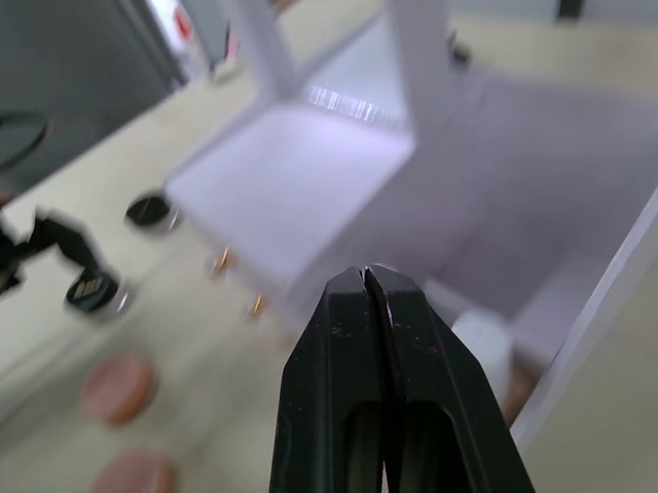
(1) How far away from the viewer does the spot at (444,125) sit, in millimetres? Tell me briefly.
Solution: Looks like 238 millimetres.
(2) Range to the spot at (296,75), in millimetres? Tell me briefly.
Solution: Somewhere near 337 millimetres.
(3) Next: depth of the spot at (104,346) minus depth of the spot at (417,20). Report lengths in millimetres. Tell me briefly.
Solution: 210 millimetres more distance.
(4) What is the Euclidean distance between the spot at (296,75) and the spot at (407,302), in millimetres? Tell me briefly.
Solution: Close to 306 millimetres.
